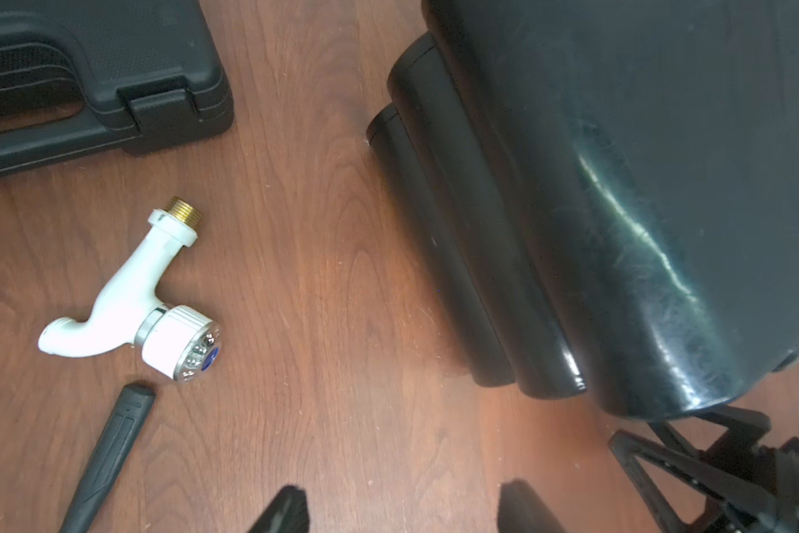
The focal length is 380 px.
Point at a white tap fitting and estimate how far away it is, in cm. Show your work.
Pixel: (174, 333)
Edge pixels: (113, 275), (210, 365)
Span in the image = √((210 − 113)² + (365 − 275)²) = 132 px
True span ≈ 7.4 cm
Depth = focal length × true span ÷ span in the image = 380 × 7.4 ÷ 132 = 21.3 cm
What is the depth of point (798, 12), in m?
0.182
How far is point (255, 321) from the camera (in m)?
0.263
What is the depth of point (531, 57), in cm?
14.6
